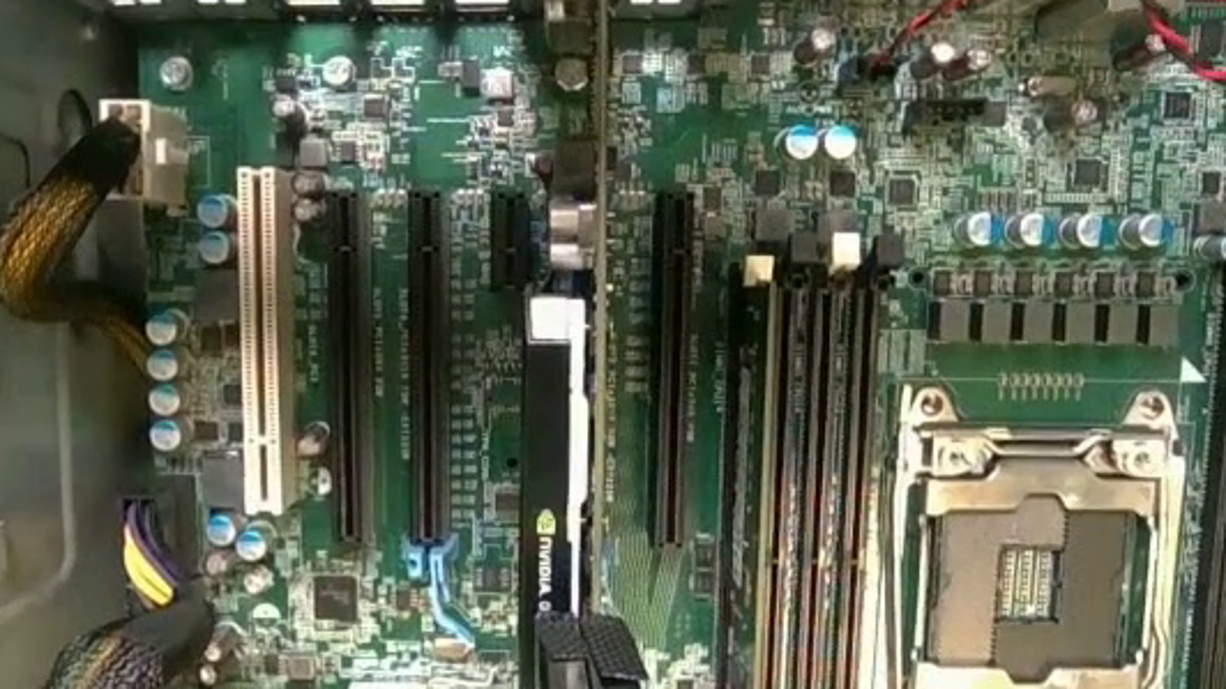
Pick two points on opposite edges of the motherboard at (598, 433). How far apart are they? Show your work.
Actual size ≈ 27.3 cm
Opposite edges: (153, 433), (1222, 433)
Size in the image = 1222 − 153 = 1069 px
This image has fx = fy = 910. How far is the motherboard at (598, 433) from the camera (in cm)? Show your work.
Depth = focal length × actual size / size in the image = 910 × 27.3 / 1069 = 23.2 cm
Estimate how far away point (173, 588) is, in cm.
20.1
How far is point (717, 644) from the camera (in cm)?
23.8
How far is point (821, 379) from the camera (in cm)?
22.6
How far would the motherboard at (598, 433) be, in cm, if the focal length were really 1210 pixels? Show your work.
Depth = focal length × actual size / size in the image = 1210 × 27.3 / 1069 = 30.9 cm
